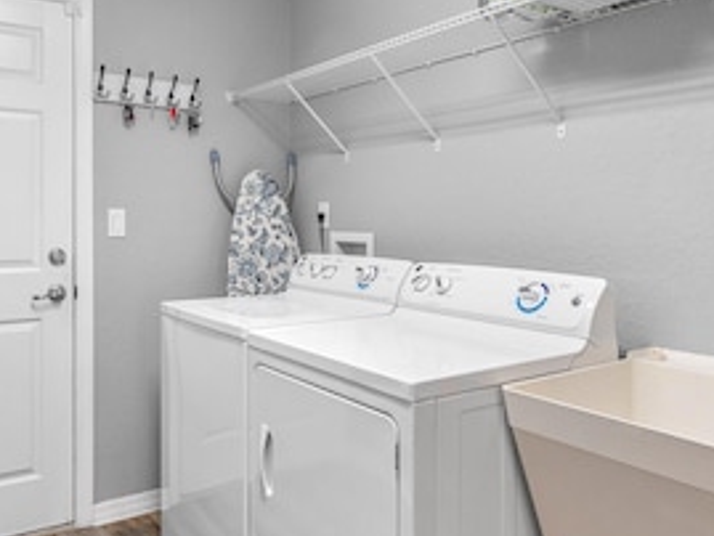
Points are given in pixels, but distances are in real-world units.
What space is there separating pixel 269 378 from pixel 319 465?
30 cm

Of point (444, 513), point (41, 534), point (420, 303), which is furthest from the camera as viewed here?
point (41, 534)

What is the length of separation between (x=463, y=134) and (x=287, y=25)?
1.38 metres

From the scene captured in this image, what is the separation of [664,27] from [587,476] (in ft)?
3.70

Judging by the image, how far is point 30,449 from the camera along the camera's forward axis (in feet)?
8.90

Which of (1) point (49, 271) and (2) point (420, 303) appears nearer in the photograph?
(2) point (420, 303)

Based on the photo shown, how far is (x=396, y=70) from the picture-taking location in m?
2.60

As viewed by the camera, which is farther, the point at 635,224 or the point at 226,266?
the point at 226,266

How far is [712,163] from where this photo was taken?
5.48 feet

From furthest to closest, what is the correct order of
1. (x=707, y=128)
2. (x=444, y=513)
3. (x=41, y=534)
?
1. (x=41, y=534)
2. (x=707, y=128)
3. (x=444, y=513)

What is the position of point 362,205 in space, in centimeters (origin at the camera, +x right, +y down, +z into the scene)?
(2, -25, 286)

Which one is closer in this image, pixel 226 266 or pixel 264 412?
pixel 264 412

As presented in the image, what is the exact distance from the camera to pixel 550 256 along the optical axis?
2062 mm

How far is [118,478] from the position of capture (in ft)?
9.54

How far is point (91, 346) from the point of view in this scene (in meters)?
2.81

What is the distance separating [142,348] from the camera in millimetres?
2967

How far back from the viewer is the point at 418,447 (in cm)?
135

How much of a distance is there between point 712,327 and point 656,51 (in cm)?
70

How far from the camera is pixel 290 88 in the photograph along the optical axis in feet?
9.79

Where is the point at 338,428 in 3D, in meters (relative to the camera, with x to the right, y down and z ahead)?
(-0.04, 0.35, 1.55)

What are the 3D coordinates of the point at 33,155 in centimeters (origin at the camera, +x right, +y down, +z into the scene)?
(-123, -42, 269)

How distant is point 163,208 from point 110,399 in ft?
2.69

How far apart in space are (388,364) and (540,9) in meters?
1.03
